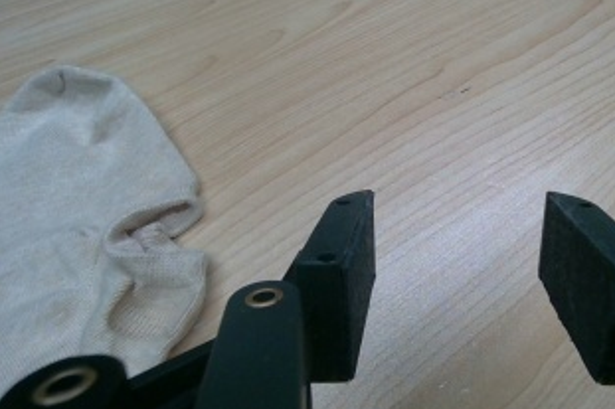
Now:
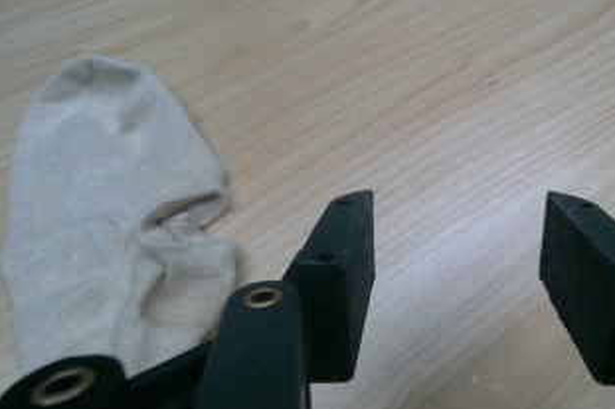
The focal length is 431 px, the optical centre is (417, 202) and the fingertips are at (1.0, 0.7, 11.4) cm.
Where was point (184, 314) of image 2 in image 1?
[153, 324]
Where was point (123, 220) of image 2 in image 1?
[93, 231]
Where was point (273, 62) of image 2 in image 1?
[249, 70]
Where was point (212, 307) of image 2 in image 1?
[180, 317]
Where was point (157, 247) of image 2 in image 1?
[126, 258]
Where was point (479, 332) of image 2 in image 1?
[450, 336]
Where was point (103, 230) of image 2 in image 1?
[72, 241]
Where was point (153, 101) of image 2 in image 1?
[125, 111]
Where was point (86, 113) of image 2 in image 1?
[57, 124]
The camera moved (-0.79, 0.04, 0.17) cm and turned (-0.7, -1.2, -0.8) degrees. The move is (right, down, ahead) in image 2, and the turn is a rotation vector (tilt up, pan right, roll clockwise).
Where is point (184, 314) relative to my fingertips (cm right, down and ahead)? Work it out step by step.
Match in image 1: (153, 324)
Lens distortion: small
Without the rotation = (153, 324) rotated by (0.7, 1.2, 0.8) degrees = (164, 313)
Disparity in x = 164 - 184 = -20 px
Pixels from centre = 164 - 417 = -253 px
Depth = (focal length * move right - pixels from centre * move ahead) / disparity = (431 * (-0.79) - (-253) * 0.17) / (-20) = (-340.49 - (-43.01)) / (-20) = -297.48 / (-20) = 14.9 cm
Right of the camera = (x - centre x) * depth / focal length = (184 - 417) * 14.9 / 431 = -8.1 cm
Down from the camera = (y - centre y) * depth / focal length = (314 - 202) * 14.9 / 431 = 3.9 cm
Offset = (right, down, depth) - fingertips = (-8.1, 3.9, 14.9) - (1.0, 0.7, 11.4) = (-9.1, 3.2, 3.5) cm
If I closed now, would that point be between the fingertips? no
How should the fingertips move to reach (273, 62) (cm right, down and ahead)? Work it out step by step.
Match in image 1: (249, 70)
Lens distortion: small, but the shift is too small to rely on once the turn is undone
Depth ~ 23.7 cm
Right of the camera = (x - centre x) * depth / focal length = (273 - 417) * 23.7 / 431 = -7.9 cm
Down from the camera = (y - centre y) * depth / focal length = (62 - 202) * 23.7 / 431 = -7.7 cm
Offset = (right, down, depth) - fingertips = (-7.9, -7.7, 23.7) - (1.0, 0.7, 11.4) = (-8.9, -8.4, 12.3) cm
If I closed now, would that point be between the fingertips? no
